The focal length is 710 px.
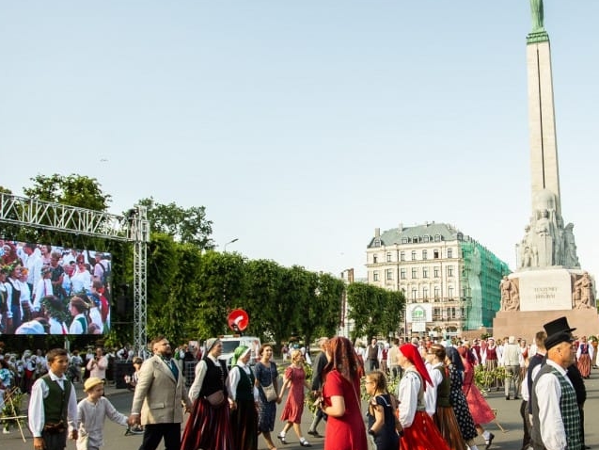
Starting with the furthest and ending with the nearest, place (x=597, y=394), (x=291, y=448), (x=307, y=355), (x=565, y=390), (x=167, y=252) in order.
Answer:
(x=167, y=252), (x=307, y=355), (x=597, y=394), (x=291, y=448), (x=565, y=390)

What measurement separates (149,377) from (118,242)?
33.5 metres

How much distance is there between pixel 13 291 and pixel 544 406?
24415 millimetres

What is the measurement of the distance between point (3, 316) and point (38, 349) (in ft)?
47.5

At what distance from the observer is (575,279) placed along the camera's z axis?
107 feet

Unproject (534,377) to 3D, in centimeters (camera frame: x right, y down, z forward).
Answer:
(244, 159, 711)

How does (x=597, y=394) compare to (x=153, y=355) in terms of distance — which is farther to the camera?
(x=597, y=394)

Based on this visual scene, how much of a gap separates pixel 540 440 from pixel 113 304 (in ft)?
97.3

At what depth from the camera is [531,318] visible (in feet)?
105

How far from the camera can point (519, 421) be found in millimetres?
13813

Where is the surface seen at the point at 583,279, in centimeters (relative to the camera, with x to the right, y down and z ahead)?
(1347, 256, 3237)

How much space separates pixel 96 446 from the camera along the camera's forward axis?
844 cm

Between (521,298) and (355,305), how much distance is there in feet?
123

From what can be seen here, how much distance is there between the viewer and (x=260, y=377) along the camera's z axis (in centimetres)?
1194

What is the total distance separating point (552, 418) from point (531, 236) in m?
30.4

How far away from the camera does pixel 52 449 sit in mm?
7844

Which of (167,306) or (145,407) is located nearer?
(145,407)

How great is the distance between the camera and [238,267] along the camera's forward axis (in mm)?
45954

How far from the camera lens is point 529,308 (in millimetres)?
32673

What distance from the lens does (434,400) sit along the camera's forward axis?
789cm

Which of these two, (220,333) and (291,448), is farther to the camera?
(220,333)

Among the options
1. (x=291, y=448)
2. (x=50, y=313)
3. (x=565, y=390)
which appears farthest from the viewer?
(x=50, y=313)

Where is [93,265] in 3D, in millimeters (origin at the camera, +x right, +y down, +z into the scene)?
(-8231, 1677, 30067)
